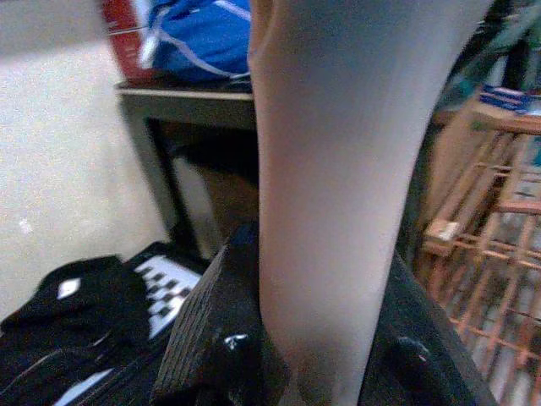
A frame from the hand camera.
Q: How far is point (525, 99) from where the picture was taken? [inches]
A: 36.6 in
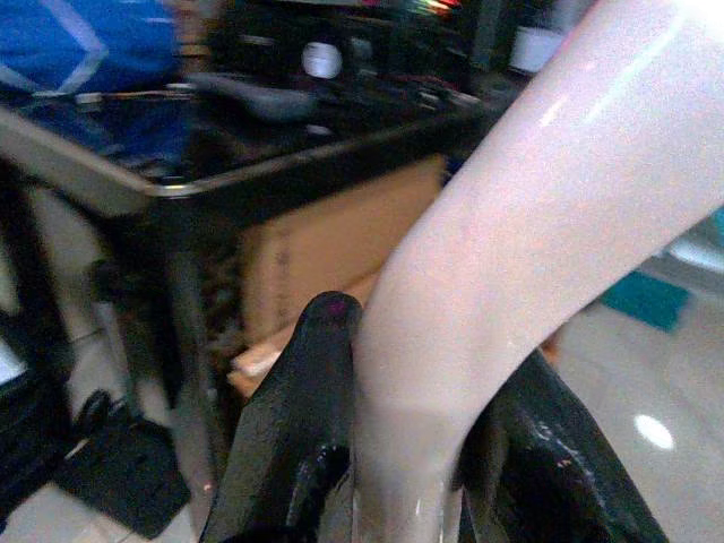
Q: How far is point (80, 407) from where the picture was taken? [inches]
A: 38.5 in
